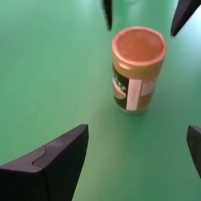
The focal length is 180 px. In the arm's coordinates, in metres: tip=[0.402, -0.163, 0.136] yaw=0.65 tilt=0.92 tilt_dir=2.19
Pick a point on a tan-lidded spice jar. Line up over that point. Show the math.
Tan-lidded spice jar: pixel (138, 70)
Spot straight below the gripper: (120, 178)
Offset right in the picture ≈ 0.015 m
Offset up in the picture ≈ 0.087 m
Picture right, in the arm's axes = (cos(yaw), sin(yaw)) = (cos(0.65), sin(0.65)) = (0.796, 0.605)
Picture up, in the arm's axes = (-sin(yaw), cos(yaw)) = (-0.605, 0.796)
Move = offset right × picture right + offset up × picture up = 0.015 × (0.796, 0.605) + 0.087 × (-0.605, 0.796) = (-0.041, 0.078) m
New position = tip + move = (0.402, -0.163) + (-0.041, 0.078) = (0.361, -0.085) m
Distance to move = √((-0.041)² + 0.078²) = 0.088 m
Already lined up (within 0.02 m)? 0.088 ≥ 0.02, so no
